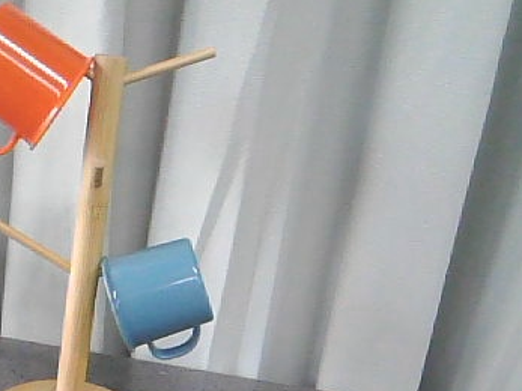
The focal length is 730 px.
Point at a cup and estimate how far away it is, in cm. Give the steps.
Position in the image: (158, 297)
Endpoints: (114, 315), (205, 288)
Span in pixels = sqrt((205 - 114)**2 + (315 - 288)**2) = 95 px
Physical span ~ 6.8 cm
Depth = focal length * physical span / span in pixels = 730 * 6.8 / 95 = 52.3 cm
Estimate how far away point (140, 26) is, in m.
0.632
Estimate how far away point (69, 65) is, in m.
0.467
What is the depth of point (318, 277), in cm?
70.2
